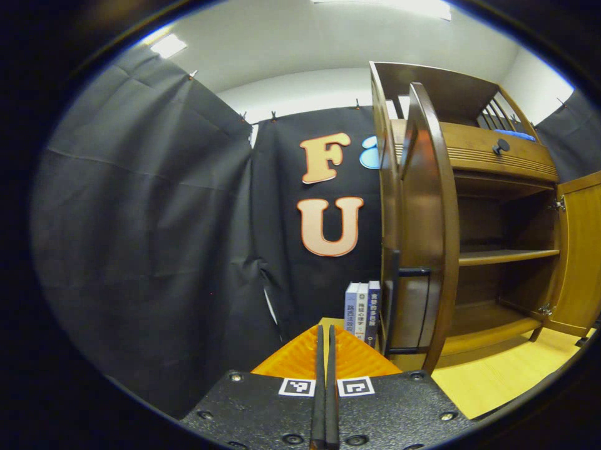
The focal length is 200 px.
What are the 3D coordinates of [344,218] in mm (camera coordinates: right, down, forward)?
(72, -12, 324)

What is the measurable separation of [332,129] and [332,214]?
0.184 metres

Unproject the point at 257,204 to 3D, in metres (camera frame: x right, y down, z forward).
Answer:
(-0.080, -0.043, 0.365)

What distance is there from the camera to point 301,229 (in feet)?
1.142

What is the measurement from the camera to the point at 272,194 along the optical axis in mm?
360

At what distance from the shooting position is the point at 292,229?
354mm

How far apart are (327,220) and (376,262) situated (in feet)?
0.389

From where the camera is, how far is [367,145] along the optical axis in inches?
12.07

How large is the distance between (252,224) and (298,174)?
0.441 ft

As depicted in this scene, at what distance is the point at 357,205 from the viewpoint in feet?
1.038

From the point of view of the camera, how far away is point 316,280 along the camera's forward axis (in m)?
0.352

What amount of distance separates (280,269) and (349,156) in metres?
0.261

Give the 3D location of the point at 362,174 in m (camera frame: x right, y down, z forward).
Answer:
(0.101, -0.096, 0.311)

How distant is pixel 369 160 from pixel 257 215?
0.227 m

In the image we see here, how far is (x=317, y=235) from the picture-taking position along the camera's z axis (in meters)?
0.339

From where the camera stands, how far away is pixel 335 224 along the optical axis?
331mm

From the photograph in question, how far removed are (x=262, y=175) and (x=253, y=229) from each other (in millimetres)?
115

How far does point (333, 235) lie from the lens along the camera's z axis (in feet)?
1.096
